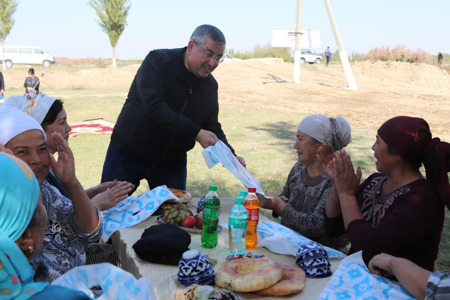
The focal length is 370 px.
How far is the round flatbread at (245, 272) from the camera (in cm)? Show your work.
Edges: (215, 275), (283, 274)
Real size: about 34.6 cm
Apparent size = sqrt((283 - 215)^2 + (275 - 274)^2) = 68 px
Distance = focal length * real size / apparent size = 370 * 34.6 / 68 = 188.3 cm
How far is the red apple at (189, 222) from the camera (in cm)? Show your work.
Edges: (181, 222), (196, 222)
Real size: about 11.2 cm
Apparent size = 196 - 181 = 15 px
Distance = focal length * real size / apparent size = 370 * 11.2 / 15 = 276.3 cm
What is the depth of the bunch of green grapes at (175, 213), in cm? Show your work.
Edges: (165, 223), (186, 205)
Real size: about 20.3 cm
Apparent size = sqrt((186 - 165)^2 + (223 - 205)^2) = 28 px
Distance = focal length * real size / apparent size = 370 * 20.3 / 28 = 268.2 cm
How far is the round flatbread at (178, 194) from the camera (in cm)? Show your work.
Edges: (168, 199), (189, 201)
Real size: about 19.5 cm
Apparent size = sqrt((189 - 168)^2 + (201 - 199)^2) = 21 px
Distance = focal length * real size / apparent size = 370 * 19.5 / 21 = 343.6 cm
